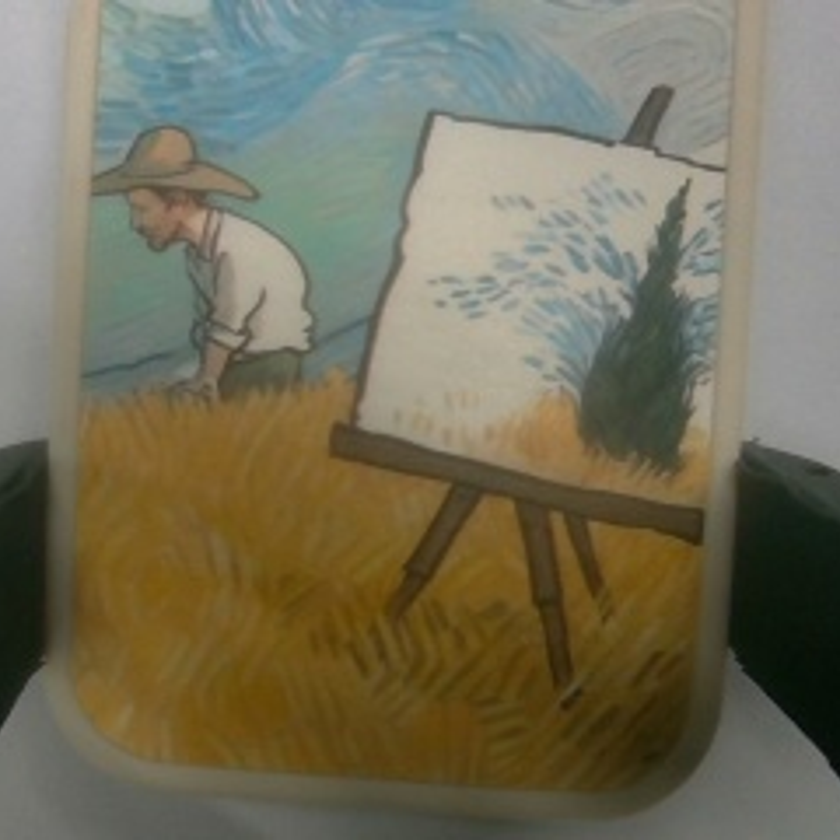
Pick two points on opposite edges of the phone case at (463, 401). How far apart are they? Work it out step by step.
Physical size ≈ 7.0 cm
Edges: (63, 386), (738, 412)
Apparent size = √((738 − 63)² + (412 − 386)²) = 676 px
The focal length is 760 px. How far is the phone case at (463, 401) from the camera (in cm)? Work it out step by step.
Depth = focal length × physical size ÷ apparent size = 760 × 7.0 ÷ 676 = 7.9 cm
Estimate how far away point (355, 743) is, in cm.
8.0
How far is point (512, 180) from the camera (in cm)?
7.6
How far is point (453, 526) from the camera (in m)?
0.08
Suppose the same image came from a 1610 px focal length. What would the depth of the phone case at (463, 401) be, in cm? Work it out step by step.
Depth = focal length × physical size ÷ apparent size = 1610 × 7.0 ÷ 676 = 16.7 cm
